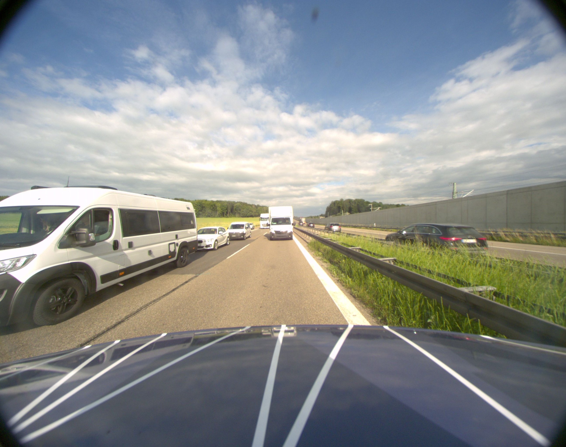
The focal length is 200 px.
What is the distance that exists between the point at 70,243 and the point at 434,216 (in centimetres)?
4094

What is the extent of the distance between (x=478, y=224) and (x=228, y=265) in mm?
32208

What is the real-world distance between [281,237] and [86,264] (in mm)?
13610

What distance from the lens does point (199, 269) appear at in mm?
7496

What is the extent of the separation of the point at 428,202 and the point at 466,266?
37.2 meters

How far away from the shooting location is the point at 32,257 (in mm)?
3013

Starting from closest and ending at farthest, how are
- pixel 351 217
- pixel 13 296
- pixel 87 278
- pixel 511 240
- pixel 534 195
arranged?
pixel 13 296 → pixel 87 278 → pixel 511 240 → pixel 534 195 → pixel 351 217

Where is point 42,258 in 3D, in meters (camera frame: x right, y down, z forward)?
(-3.76, 0.51, 3.10)

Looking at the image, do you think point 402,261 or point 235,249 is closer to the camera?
point 402,261

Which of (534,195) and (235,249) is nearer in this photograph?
(235,249)

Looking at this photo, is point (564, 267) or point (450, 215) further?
point (450, 215)

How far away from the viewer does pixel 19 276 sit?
283 cm

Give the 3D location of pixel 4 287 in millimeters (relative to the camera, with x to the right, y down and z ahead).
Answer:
(-3817, 838, 2711)

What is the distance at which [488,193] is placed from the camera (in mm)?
24095

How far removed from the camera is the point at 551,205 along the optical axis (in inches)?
725

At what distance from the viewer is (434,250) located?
217 inches

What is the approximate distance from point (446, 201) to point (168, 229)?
37.4 m

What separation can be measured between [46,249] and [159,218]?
9.70 ft

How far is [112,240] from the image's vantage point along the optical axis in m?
4.30

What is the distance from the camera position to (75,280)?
354 cm

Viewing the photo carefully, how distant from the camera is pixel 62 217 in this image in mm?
3668

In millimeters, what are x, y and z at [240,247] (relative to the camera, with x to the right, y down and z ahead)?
(-2992, 1526, 13800)

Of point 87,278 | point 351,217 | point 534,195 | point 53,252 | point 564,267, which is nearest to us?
point 53,252
